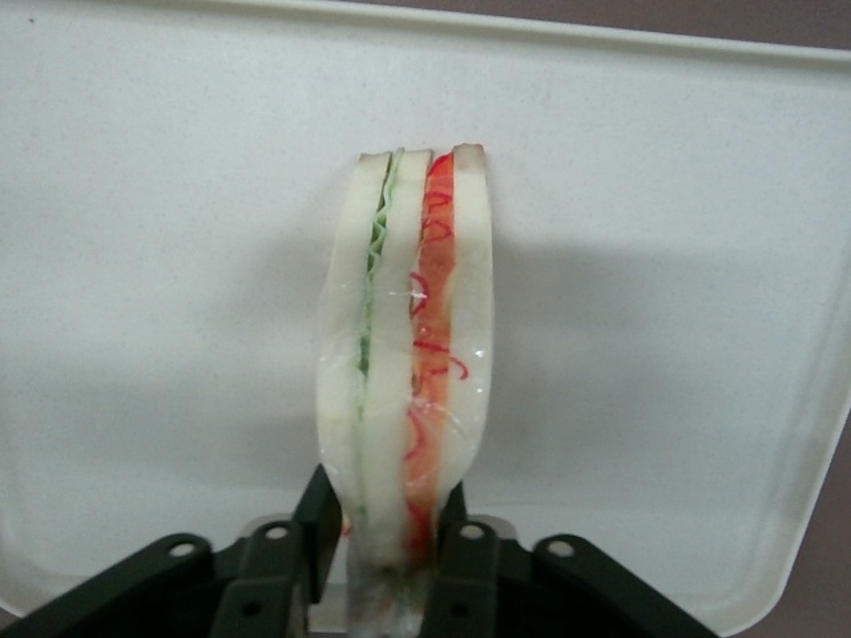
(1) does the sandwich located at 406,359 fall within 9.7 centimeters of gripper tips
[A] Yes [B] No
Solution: [A] Yes
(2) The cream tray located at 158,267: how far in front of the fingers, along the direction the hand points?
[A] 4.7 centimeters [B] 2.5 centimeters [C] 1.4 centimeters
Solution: [A] 4.7 centimeters
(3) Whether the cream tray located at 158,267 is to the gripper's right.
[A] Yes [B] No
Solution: [B] No
